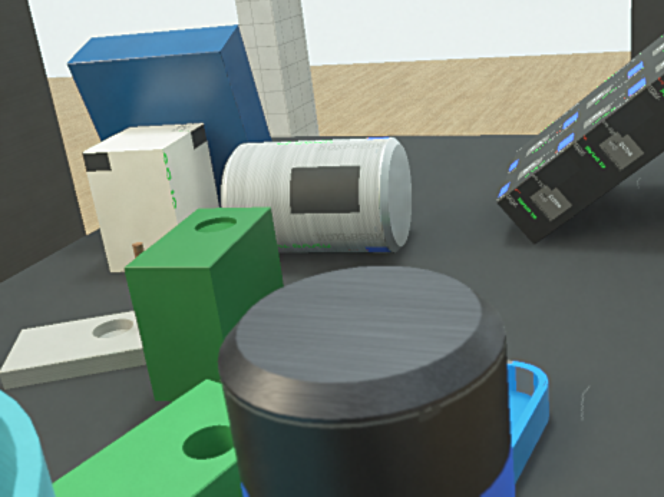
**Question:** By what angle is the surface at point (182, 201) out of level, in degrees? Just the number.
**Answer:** 90

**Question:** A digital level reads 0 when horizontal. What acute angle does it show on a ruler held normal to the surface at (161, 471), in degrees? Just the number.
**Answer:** 90

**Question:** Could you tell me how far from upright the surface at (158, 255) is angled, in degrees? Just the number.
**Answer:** 90

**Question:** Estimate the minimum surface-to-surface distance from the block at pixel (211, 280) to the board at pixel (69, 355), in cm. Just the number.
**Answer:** 0.7

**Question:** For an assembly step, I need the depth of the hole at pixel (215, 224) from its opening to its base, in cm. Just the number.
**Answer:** 0.3

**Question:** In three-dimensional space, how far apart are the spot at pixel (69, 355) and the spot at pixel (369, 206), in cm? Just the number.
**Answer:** 18.7

